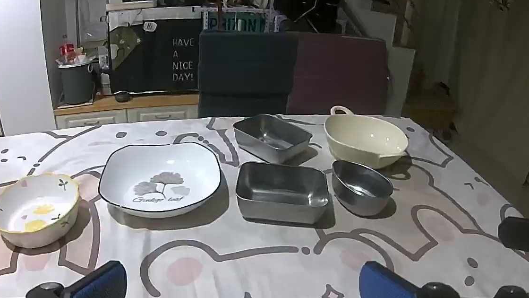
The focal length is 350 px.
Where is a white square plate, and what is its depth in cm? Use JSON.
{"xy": [159, 179], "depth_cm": 60.4}
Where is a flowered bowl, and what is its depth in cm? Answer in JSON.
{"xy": [35, 208], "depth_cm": 50.0}
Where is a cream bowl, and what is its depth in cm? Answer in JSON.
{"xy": [365, 138], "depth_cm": 74.1}
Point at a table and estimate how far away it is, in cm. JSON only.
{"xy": [7, 143], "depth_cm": 68.8}
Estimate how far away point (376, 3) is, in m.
2.115
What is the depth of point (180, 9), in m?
2.002
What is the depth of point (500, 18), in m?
2.075
